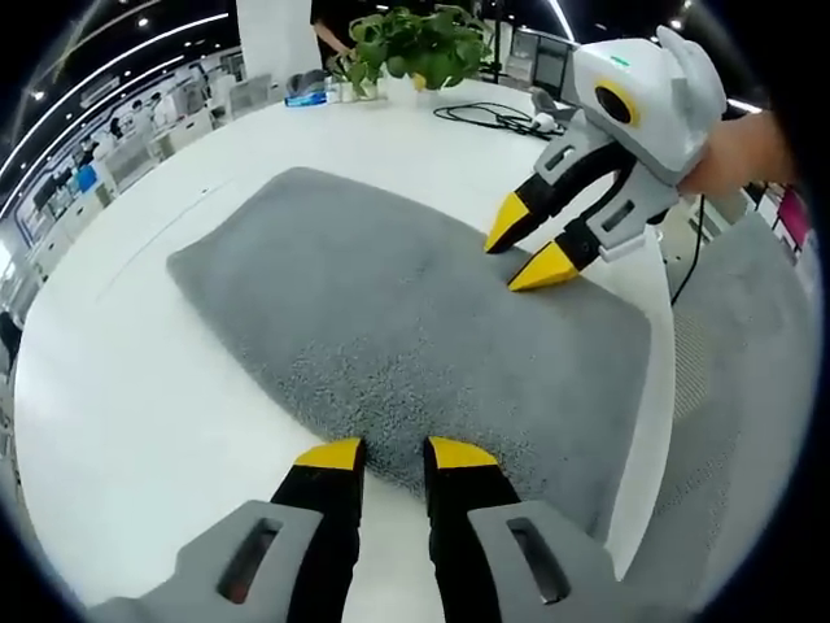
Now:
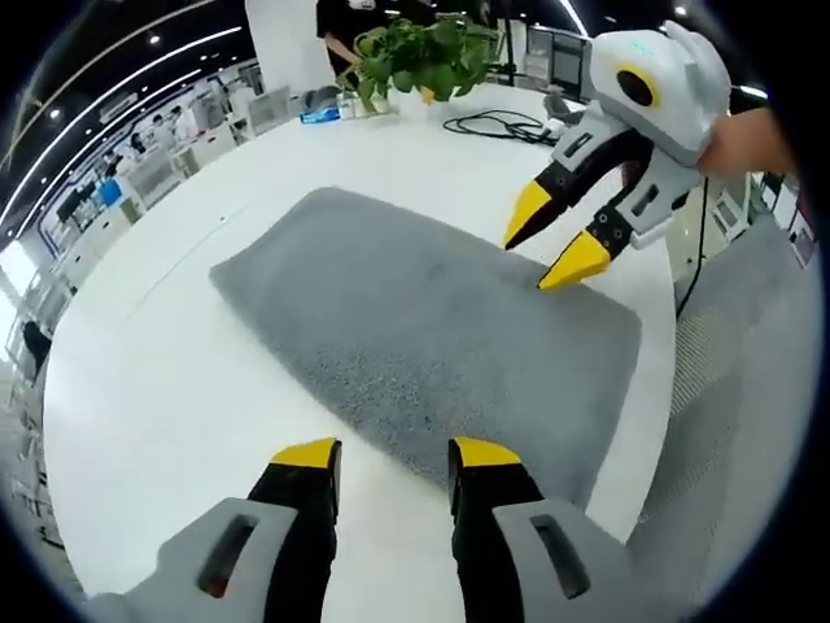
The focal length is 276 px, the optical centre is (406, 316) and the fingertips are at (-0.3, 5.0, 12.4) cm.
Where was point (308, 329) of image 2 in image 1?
[277, 323]
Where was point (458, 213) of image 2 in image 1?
[449, 199]
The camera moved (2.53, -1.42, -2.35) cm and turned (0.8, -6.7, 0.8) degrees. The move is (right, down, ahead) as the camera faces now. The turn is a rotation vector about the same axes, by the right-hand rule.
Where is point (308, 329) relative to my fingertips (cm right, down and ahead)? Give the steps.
Match in image 1: (277, 323)
Lens distortion: small
Corrected for the turn = (277, 323) rotated by (-0.8, 6.7, -0.8) degrees = (315, 328)
Parallax in x = 315 - 308 = 7 px, too small to triangulate
Depth by eye ≈ 20.8 cm
Right of the camera ≈ -7.8 cm
Down from the camera ≈ 1.0 cm
From the fingertips = (right, down, depth) - fingertips = (-7.8, 1.0, 20.8) - (-0.3, 5.0, 12.4) = (-7.5, -4.0, 8.4) cm
Is that point where the fingertips would close? no
